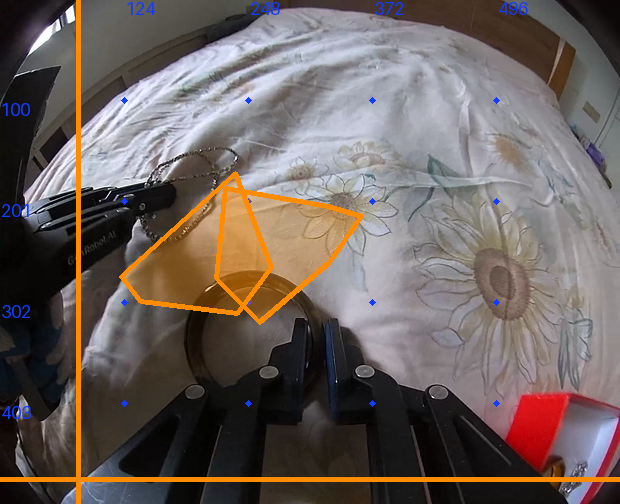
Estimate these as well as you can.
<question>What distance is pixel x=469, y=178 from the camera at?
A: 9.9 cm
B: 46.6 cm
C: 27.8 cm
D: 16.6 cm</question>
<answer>D: 16.6 cm</answer>
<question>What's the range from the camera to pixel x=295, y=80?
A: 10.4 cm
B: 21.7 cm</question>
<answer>B: 21.7 cm</answer>
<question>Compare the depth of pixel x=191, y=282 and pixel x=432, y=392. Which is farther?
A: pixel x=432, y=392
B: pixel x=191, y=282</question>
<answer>B: pixel x=191, y=282</answer>
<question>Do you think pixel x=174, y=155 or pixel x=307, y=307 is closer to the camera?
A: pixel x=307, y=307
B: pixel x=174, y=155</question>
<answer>A: pixel x=307, y=307</answer>
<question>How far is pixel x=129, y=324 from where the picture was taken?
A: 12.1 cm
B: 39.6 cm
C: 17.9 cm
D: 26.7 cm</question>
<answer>A: 12.1 cm</answer>
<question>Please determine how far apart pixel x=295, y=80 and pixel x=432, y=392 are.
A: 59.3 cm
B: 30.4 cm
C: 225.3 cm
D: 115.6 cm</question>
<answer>B: 30.4 cm</answer>
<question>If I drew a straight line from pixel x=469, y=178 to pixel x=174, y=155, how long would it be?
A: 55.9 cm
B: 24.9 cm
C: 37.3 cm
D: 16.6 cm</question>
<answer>B: 24.9 cm</answer>
